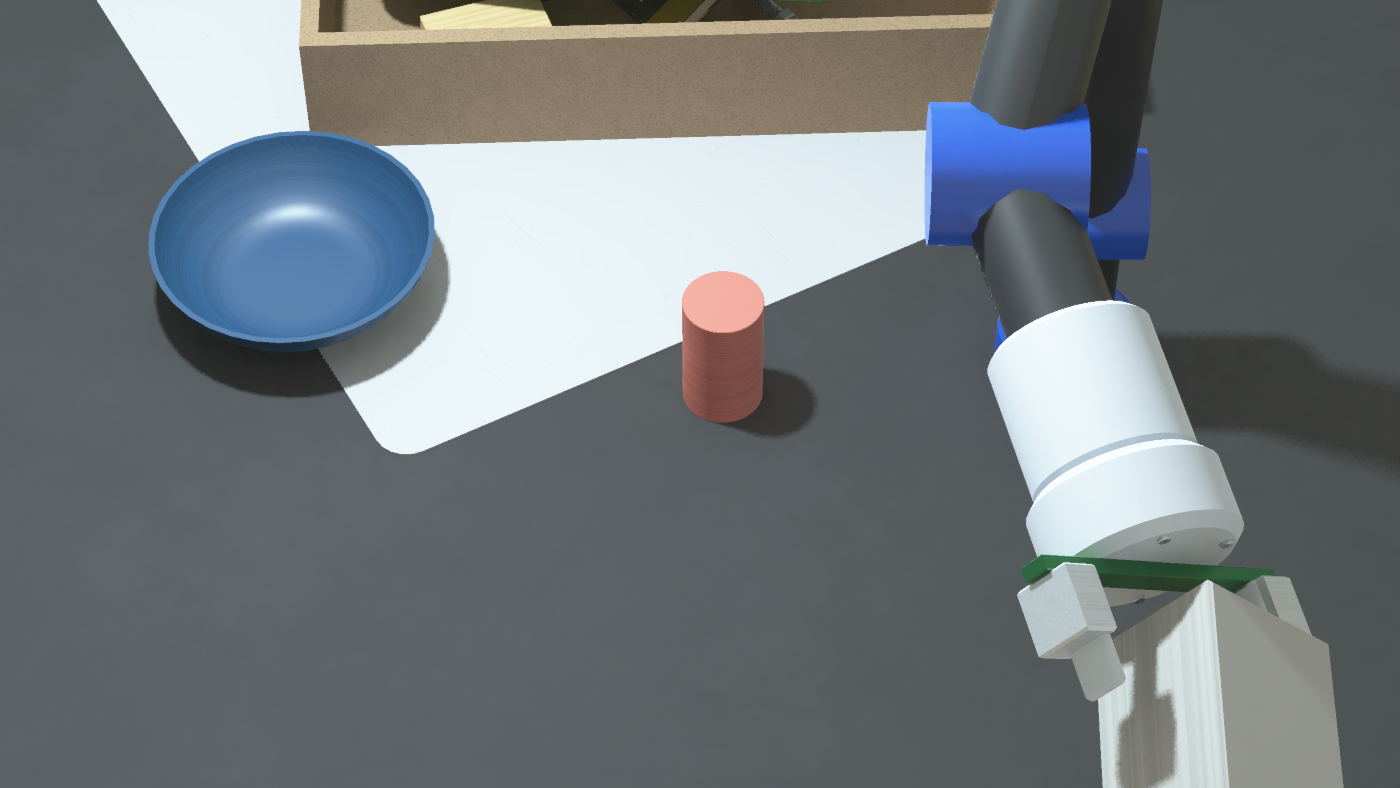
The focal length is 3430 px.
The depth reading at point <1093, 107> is 153 cm.
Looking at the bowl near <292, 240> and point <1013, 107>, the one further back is the bowl near <292, 240>.
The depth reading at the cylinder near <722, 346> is 165 cm.
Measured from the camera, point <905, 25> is 176 cm away.
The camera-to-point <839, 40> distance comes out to 176 cm.
